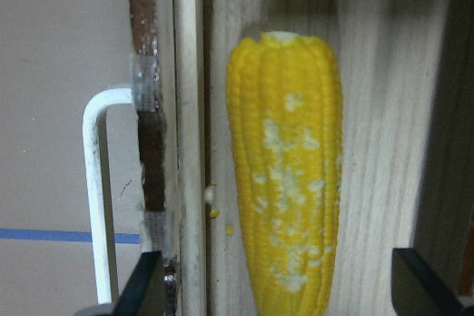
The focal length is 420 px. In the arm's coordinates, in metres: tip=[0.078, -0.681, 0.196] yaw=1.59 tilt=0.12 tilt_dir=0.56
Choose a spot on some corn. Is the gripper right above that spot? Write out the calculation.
Corn: pixel (282, 87)
Spot straight below the gripper: (263, 215)
Error right in the picture ~ 0.008 m
Error up in the picture ~ 0.063 m
Picture right, in the arm's axes = (cos(yaw), sin(yaw)) = (cos(1.59), sin(1.59)) = (-0.019, 1.000)
Picture up, in the arm's axes = (-sin(yaw), cos(yaw)) = (-1.000, -0.019)
Move = error right * picture right + error up * picture up = 0.008 * (-0.019, 1.000) + 0.063 * (-1.000, -0.019) = (-0.063, 0.007) m
Target = tip + move = (0.078, -0.681) + (-0.063, 0.007) = (0.015, -0.674) m
Length of the move = sqrt((-0.063)**2 + 0.007**2) = 0.063 m
Lined up (within 0.02 m)? 0.063 >= 0.02, so no
